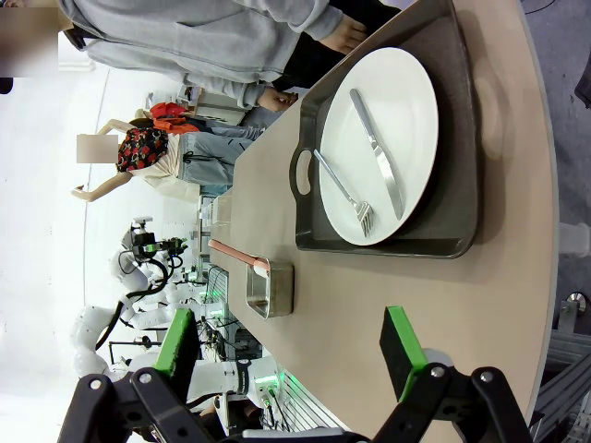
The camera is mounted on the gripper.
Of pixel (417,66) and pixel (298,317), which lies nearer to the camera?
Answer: Pixel (417,66).
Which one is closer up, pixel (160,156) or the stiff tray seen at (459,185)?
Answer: The stiff tray seen at (459,185).
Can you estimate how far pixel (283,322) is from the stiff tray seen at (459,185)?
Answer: Roughly 53 centimeters.
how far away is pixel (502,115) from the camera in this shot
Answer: Roughly 25 centimeters.
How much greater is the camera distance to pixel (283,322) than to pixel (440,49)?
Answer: Roughly 40 centimeters.
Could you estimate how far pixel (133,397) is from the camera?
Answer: Roughly 9 centimeters.
